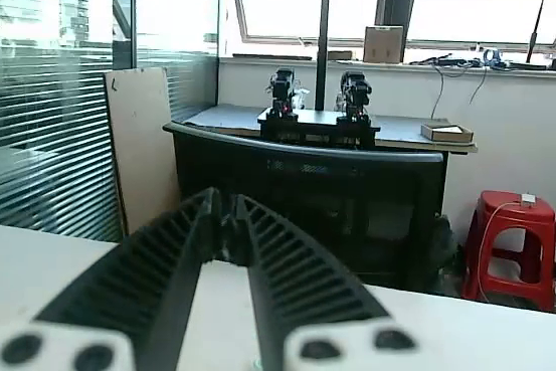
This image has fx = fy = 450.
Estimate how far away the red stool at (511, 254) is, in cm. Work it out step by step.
Real size ≈ 39.6 cm
Edge pixels: (508, 292), (516, 194)
Apparent size = √((516 − 508)² + (292 − 194)²) = 98 px
Distance from the camera = focal length × real size / apparent size = 450 × 39.6 / 98 = 181.8 cm
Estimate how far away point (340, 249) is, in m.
0.814
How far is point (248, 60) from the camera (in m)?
2.308
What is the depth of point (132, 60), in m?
1.487
